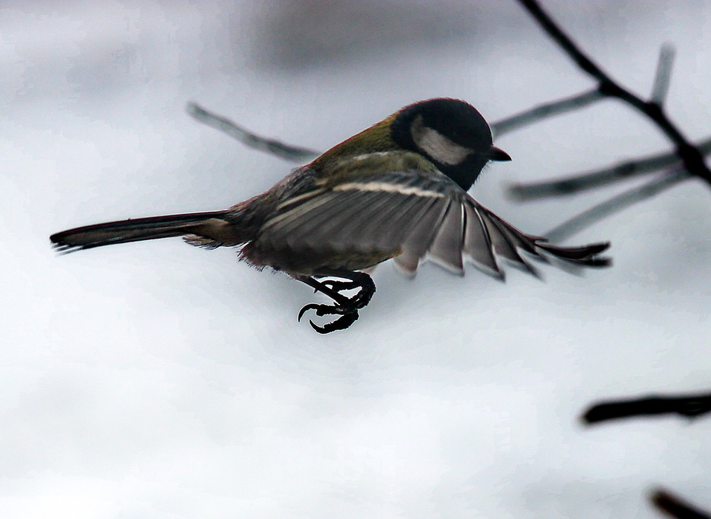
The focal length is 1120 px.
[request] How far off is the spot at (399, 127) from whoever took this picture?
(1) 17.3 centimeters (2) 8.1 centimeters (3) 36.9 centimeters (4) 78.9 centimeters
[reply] (3) 36.9 centimeters
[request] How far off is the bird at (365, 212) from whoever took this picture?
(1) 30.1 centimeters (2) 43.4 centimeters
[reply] (1) 30.1 centimeters
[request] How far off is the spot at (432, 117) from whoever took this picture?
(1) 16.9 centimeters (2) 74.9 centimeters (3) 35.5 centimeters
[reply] (3) 35.5 centimeters
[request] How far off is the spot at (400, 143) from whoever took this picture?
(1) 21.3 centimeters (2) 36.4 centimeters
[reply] (2) 36.4 centimeters
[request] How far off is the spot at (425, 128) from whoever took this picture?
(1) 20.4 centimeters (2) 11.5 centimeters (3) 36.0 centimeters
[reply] (3) 36.0 centimeters
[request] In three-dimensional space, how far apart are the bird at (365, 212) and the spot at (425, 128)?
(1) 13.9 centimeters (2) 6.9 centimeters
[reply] (2) 6.9 centimeters
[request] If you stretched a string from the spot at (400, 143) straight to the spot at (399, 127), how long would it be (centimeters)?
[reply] 0.8 centimeters
